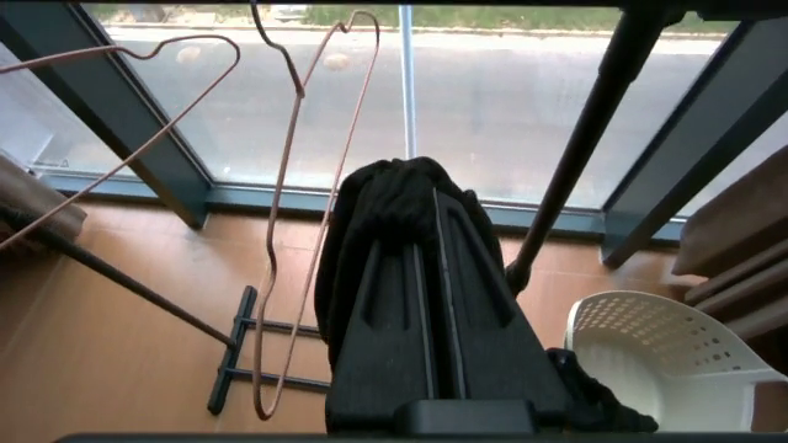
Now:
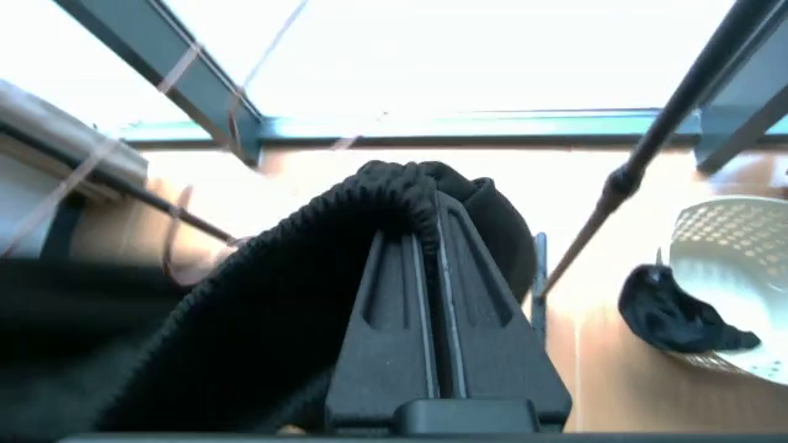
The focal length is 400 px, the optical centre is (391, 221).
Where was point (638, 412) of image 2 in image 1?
out of view
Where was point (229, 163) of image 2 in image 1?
[173, 224]
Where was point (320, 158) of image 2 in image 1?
[266, 227]
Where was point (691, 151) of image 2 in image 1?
[599, 249]
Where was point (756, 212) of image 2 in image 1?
[645, 305]
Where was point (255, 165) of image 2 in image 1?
[199, 229]
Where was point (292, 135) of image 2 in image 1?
[241, 202]
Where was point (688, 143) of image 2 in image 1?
[595, 241]
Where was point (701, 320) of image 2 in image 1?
[601, 403]
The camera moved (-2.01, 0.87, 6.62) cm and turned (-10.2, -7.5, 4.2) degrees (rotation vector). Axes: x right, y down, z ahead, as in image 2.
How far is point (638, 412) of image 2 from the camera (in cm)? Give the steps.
In image 1: out of view, so can't triangulate
Depth ≈ 101.9 cm
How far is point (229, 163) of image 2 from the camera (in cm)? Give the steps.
In image 1: (173, 224)
Lens distortion: small
With the camera's turn undone = (173, 224) rotated by (10.2, 7.5, -4.2) degrees = (233, 168)
Parallax in y = 168 - 163 = 5 px, too small to triangulate
Depth ≈ 167.6 cm
